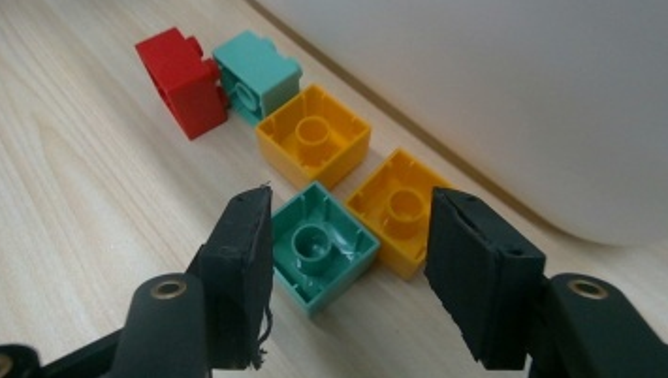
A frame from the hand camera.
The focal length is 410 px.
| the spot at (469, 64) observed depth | 128 mm. |
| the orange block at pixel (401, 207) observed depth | 148 mm. |
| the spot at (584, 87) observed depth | 106 mm. |
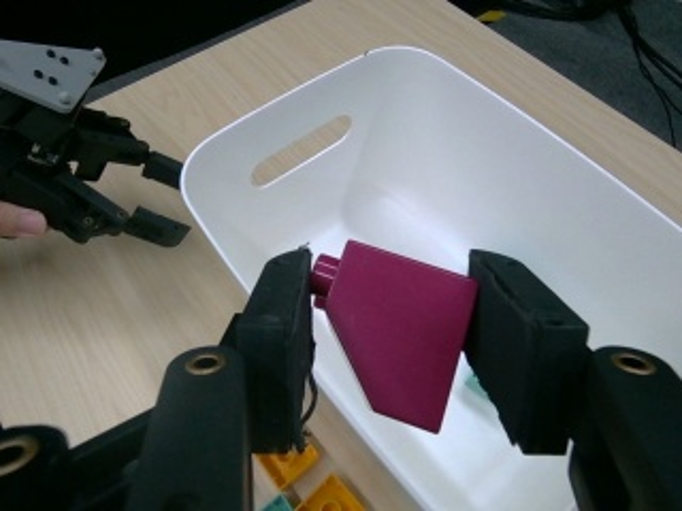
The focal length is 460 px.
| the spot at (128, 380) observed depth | 339 mm. |
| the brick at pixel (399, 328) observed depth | 91 mm. |
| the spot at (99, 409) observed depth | 329 mm. |
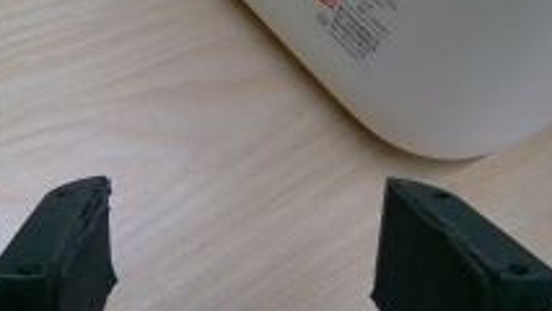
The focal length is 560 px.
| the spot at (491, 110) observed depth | 148 mm. |
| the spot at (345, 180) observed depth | 168 mm. |
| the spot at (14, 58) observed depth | 166 mm. |
